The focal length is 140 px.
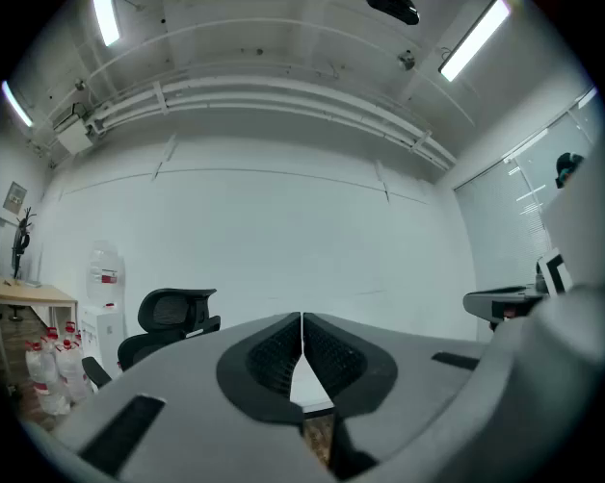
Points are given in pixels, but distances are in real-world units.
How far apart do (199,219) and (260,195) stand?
0.54m

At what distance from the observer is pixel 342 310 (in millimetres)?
1058

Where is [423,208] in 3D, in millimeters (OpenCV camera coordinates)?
(1698, -470, 1683)

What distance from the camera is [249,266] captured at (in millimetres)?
1011

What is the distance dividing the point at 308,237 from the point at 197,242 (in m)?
0.87

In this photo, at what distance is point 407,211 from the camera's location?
1.56 metres

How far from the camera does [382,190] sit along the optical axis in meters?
1.55

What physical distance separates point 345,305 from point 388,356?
1162 millimetres

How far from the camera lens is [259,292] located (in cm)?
97.2

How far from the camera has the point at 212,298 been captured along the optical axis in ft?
2.91

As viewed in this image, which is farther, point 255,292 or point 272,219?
point 272,219

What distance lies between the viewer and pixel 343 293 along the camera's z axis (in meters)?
1.10

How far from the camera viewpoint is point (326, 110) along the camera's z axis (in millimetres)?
1169

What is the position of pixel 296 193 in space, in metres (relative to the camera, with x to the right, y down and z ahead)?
(-0.056, -0.428, 1.266)

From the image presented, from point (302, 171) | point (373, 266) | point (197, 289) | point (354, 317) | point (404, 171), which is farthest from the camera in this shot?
point (404, 171)

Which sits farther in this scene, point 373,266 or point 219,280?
point 373,266

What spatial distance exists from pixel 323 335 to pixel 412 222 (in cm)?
199.5

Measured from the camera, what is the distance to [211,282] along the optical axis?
915 millimetres

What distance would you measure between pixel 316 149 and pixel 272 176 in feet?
2.22

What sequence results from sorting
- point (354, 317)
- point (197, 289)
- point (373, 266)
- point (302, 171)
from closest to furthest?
point (197, 289)
point (354, 317)
point (373, 266)
point (302, 171)

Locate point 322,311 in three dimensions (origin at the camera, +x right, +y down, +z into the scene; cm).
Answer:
(14.9, 52.6, 102.5)

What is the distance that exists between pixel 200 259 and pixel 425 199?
111.08 inches

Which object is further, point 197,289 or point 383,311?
point 383,311
